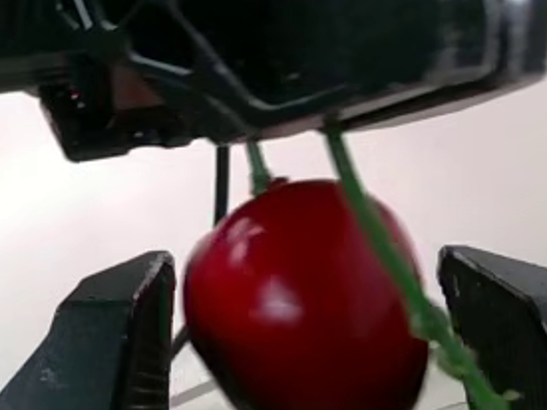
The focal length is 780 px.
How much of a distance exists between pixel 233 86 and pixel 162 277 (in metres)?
0.027

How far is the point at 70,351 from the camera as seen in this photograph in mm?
73

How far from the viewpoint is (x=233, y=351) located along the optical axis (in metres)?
0.081

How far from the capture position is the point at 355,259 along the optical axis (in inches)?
3.12

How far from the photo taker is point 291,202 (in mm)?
85

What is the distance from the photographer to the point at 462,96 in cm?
7.5

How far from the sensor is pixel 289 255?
8.0 centimetres

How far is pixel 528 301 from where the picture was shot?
0.076 meters

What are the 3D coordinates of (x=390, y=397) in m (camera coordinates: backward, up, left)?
(-0.079, -0.019, -0.012)

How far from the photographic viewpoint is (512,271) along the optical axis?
85 millimetres

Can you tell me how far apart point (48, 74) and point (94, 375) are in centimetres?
6.9

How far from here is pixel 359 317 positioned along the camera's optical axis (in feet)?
0.252

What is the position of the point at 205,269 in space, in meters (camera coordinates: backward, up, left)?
(-0.085, -0.007, 0.007)

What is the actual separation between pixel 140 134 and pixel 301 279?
6.1cm

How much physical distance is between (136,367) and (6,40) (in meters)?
0.067

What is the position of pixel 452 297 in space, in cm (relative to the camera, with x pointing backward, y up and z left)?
(-9.5, -1.1, -2.2)

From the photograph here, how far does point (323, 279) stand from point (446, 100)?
0.021 meters
